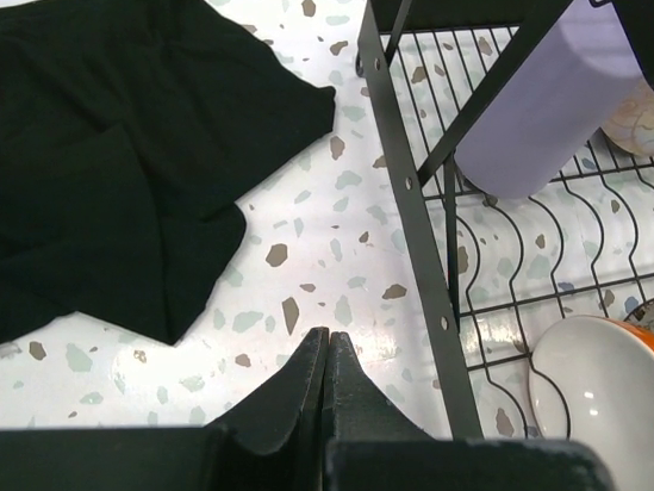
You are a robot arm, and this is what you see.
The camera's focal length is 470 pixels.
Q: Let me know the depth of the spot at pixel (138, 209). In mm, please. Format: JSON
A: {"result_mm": 319}
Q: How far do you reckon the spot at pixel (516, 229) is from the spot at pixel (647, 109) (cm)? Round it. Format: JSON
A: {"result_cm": 14}
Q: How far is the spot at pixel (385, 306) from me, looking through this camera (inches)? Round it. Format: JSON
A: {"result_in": 13}
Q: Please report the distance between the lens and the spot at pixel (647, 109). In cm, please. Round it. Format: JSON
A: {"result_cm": 34}
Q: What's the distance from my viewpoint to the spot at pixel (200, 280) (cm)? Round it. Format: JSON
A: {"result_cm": 32}
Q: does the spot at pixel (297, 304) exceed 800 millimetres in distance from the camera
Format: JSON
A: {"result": false}
